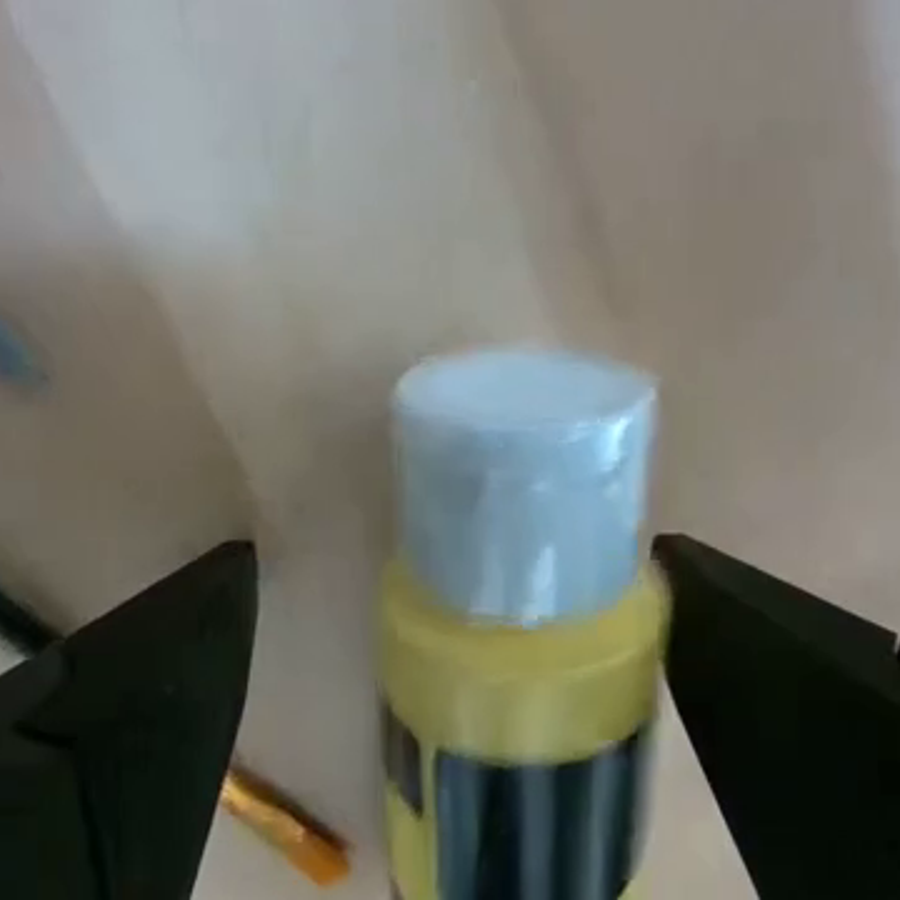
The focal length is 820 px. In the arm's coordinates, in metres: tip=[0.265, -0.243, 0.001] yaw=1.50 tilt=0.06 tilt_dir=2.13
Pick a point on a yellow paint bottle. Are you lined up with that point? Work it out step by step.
Yellow paint bottle: at (523, 636)
Going straight down, the gripper lands at: (472, 581)
Gap right in the image ≈ 0.004 m
Gap up in the image ≈ 0.002 m
Image right, in the arm's axes = (cos(yaw), sin(yaw)) = (cos(1.50), sin(1.50)) = (0.071, 0.997)
Image up, in the arm's axes = (-sin(yaw), cos(yaw)) = (-0.997, 0.071)
Move = gap right · image right + gap up · image up = 0.004 · (0.071, 0.997) + 0.002 · (-0.997, 0.071) = (-0.002, 0.004) m
Target = tip + move = (0.265, -0.243) + (-0.002, 0.004) = (0.263, -0.239) m
Distance to move = √((-0.002)² + 0.004²) = 0.004 m
Lined up (within 0.02 m)? 0.004 < 0.02, so yes
